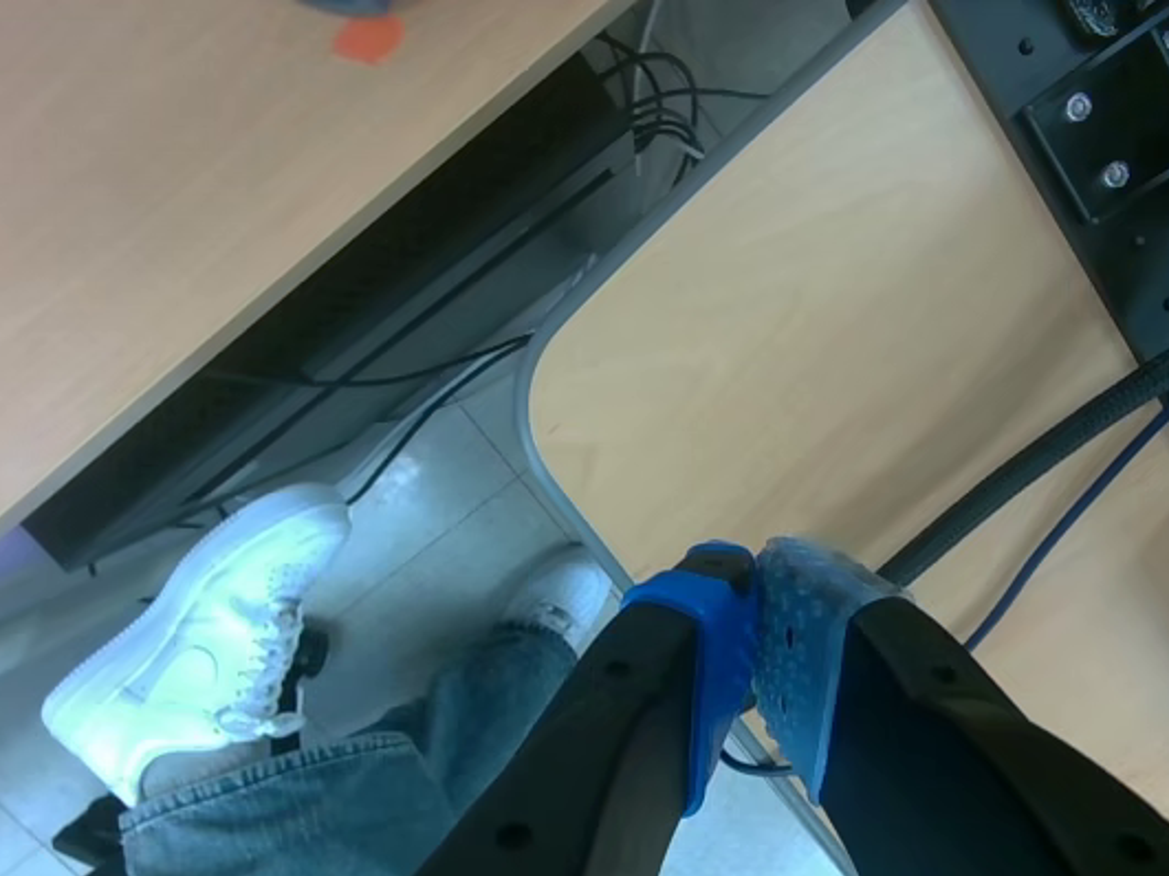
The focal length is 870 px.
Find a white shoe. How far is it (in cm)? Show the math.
Pixel: (188, 681)
Endpoints: (105, 783), (348, 531)
Apparent size = √((348 - 105)² + (783 - 531)²) = 350 px
Actual size ≈ 27.0 cm
Depth = focal length × actual size / apparent size = 870 × 27.0 / 350 = 67.1 cm
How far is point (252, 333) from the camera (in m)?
0.501
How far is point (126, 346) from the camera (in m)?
0.383
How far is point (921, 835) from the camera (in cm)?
8.9
